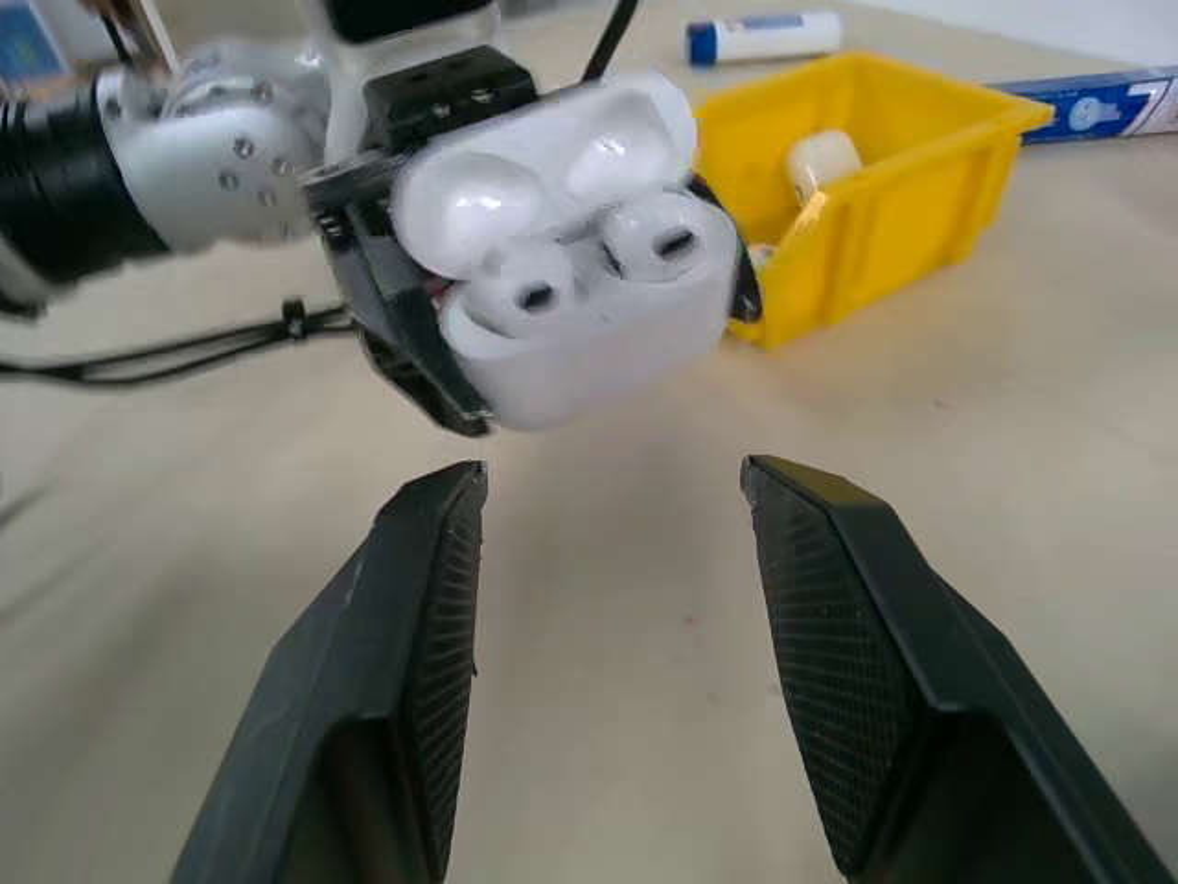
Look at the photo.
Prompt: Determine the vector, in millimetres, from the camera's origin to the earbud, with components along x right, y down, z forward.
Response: (13, -37, 129)

